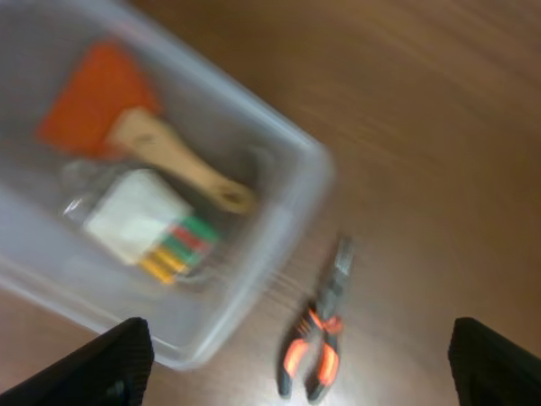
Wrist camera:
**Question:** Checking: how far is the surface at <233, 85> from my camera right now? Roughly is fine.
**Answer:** 326 millimetres

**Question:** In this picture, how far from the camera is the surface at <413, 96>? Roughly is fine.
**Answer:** 339 millimetres

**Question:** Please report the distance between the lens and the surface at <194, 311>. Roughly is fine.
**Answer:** 351 millimetres

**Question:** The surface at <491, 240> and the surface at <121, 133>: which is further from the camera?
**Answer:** the surface at <491, 240>

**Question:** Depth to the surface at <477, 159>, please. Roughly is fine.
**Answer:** 351 millimetres

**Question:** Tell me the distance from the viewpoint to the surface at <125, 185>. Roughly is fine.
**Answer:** 309 millimetres

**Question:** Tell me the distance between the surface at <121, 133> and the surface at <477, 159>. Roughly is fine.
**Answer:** 334 millimetres

